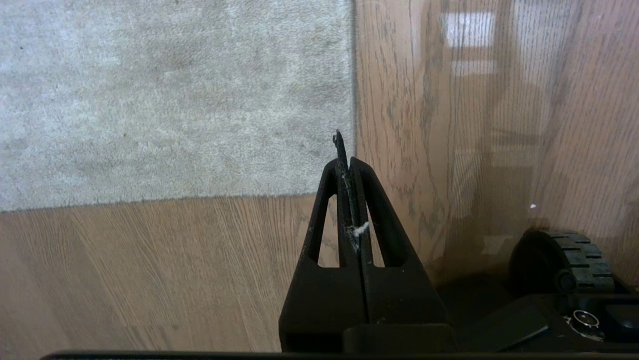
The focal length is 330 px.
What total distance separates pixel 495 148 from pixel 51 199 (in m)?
0.710

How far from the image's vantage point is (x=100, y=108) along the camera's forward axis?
0.455 meters

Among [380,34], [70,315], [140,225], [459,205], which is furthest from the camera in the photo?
[70,315]

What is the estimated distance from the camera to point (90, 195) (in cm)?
52.0

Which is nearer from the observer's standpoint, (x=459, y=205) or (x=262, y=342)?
(x=459, y=205)

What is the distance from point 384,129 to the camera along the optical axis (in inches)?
18.10

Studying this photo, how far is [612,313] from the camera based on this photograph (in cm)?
33.0

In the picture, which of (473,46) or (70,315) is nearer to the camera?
(473,46)

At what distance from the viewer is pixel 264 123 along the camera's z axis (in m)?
0.447

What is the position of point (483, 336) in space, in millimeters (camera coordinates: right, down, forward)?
(181, 165, 352)

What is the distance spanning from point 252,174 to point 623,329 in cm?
45.8

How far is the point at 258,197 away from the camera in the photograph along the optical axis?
512 mm

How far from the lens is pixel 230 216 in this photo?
0.528m

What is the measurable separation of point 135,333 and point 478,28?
0.808 metres

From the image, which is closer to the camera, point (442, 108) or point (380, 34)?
point (380, 34)

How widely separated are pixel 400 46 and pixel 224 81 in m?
0.236

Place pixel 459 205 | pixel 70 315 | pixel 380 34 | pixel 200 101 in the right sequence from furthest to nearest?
pixel 70 315
pixel 459 205
pixel 200 101
pixel 380 34

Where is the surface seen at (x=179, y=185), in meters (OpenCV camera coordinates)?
(-0.217, -0.002, 0.497)

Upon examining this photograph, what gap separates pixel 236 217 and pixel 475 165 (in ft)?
1.251

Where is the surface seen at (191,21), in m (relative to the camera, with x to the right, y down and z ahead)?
(-0.160, -0.208, 0.400)

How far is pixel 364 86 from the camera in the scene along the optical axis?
0.436m

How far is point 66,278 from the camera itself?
0.607 meters

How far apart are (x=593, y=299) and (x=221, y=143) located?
49.7 cm
